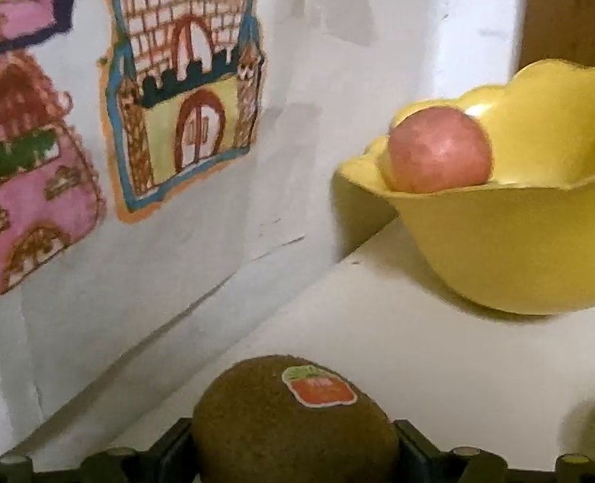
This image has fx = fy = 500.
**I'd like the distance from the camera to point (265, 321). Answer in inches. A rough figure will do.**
10 in.

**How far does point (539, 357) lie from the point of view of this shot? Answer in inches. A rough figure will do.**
9 in.

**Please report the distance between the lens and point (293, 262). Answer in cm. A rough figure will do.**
27 cm.

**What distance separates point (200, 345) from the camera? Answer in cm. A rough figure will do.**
21 cm.

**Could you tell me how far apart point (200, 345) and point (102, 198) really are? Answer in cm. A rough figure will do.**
9 cm.

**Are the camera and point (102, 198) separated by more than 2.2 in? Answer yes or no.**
Yes.

